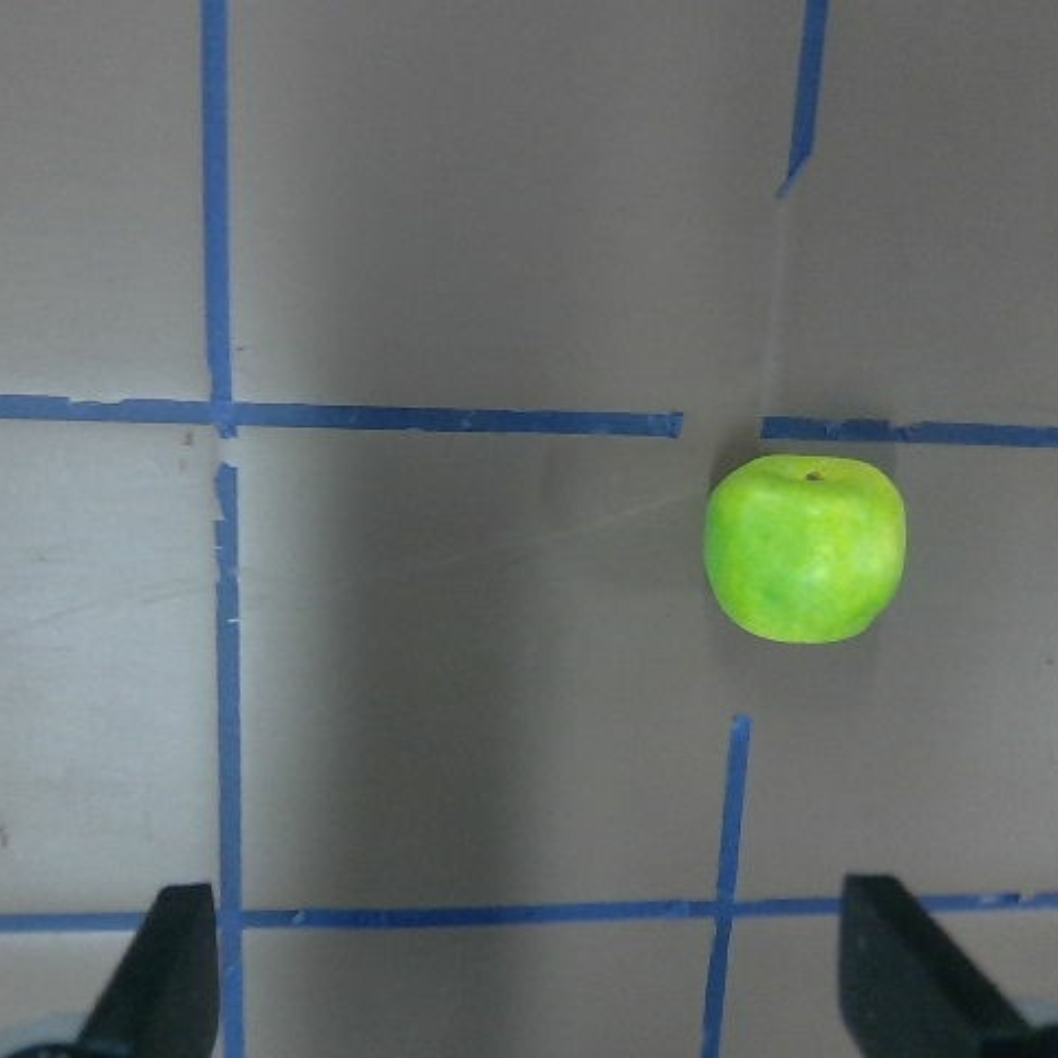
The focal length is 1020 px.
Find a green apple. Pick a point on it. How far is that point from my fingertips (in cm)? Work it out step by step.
Where the fingertips would meet: at (521, 899), depth ~ 16.0 cm
Green apple: at (805, 530), depth ~ 39.1 cm
Forward = object depth - fingertip depth = 39.1 - 16.0 = 23.1 cm
Right of the fingertips ~ 12.7 cm
Down from the fingertips ~ -5.9 cm
Total distance = sqrt(forward**2 + right**2 + down**2) = sqrt(23.1**2 + 12.7**2 + (-5.9)**2) = 27.0 cm
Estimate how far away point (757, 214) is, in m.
0.434
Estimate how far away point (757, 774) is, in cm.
48.9
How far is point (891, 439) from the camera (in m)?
0.461
